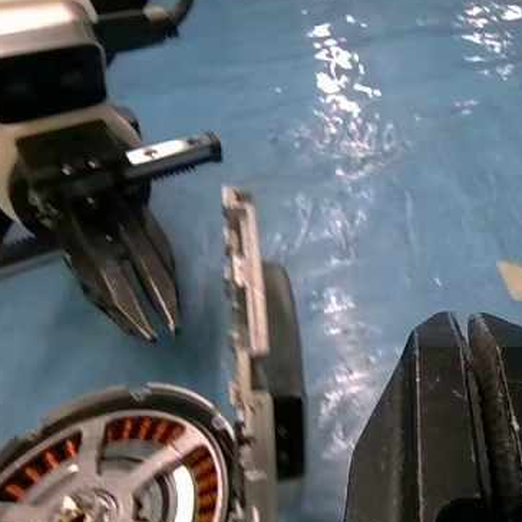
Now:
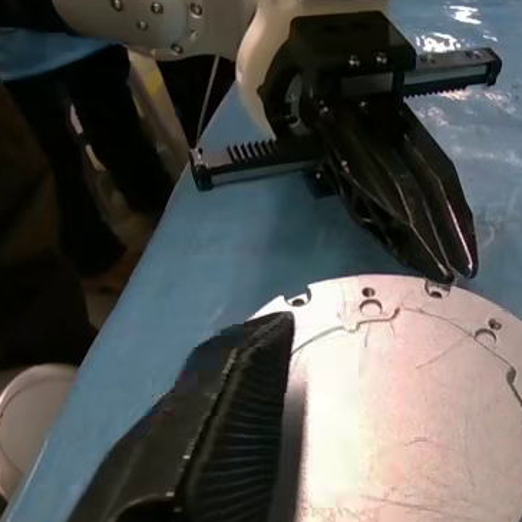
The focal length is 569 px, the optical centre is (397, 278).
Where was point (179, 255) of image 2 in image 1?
out of view
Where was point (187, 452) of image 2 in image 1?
on the gripper
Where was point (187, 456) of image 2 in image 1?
on the gripper
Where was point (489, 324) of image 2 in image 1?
moved
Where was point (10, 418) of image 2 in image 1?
out of view
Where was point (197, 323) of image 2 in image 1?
out of view
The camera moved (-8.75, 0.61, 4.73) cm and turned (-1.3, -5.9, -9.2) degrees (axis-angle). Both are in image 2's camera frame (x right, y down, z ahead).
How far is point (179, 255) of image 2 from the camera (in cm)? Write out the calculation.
In image 1: out of view, so can't triangulate
Depth by eye ≈ 26.6 cm
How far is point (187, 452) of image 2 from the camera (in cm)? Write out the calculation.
In image 1: it moves with the camera, so can't triangulate
Depth by eye ≈ 6.1 cm
